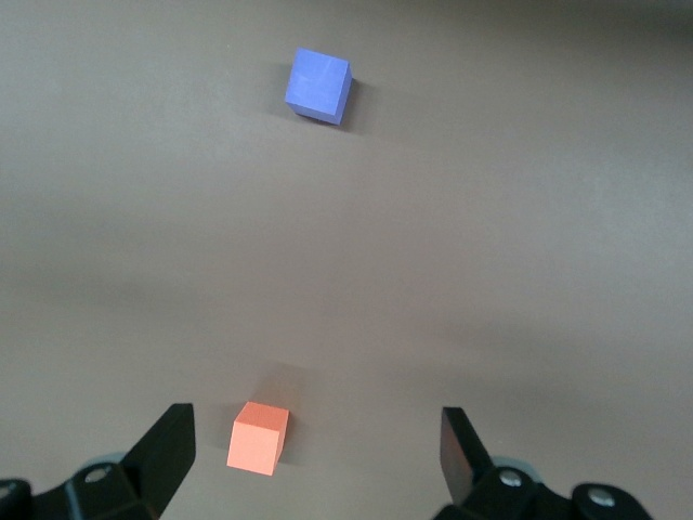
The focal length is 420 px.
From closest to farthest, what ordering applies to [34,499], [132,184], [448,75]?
[34,499] → [448,75] → [132,184]

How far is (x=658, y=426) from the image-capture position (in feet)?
1.816

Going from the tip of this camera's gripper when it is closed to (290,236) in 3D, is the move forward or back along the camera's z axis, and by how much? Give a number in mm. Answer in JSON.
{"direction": "forward", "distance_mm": 385}

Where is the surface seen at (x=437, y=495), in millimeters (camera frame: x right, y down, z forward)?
(125, 331, 588)

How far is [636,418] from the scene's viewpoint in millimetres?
554

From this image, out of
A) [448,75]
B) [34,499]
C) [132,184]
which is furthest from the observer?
[132,184]

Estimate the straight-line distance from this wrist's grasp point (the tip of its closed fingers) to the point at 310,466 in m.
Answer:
0.491

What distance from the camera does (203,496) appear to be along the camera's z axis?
613mm

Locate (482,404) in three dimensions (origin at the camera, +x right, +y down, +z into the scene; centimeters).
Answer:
(18.0, 19.3, 56.5)

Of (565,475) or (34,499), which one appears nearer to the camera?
(34,499)

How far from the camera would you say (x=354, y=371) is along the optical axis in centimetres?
56.9

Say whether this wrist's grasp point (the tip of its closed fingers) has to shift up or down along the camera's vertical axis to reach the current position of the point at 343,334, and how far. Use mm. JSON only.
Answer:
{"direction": "down", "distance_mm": 37}

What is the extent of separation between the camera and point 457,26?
0.501 m

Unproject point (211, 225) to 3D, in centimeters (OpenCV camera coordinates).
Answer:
(-18.2, -4.7, 55.3)

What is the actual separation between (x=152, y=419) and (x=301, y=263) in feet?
1.046

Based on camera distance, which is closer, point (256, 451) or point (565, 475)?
point (256, 451)

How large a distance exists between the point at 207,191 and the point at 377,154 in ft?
0.741

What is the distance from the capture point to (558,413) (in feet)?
1.836

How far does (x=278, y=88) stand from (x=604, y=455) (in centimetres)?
65.0

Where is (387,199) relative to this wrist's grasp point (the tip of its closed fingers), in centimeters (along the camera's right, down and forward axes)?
(5.9, -13.8, 37.1)

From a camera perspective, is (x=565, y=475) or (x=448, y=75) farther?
(x=565, y=475)

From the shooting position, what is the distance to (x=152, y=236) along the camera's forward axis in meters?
0.560

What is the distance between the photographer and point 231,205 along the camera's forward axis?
0.548 metres

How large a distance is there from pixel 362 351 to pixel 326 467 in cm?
18.1

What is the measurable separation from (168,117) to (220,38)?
11.9 centimetres

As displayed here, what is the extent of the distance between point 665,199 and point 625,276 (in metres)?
0.105

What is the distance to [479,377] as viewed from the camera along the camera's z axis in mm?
560
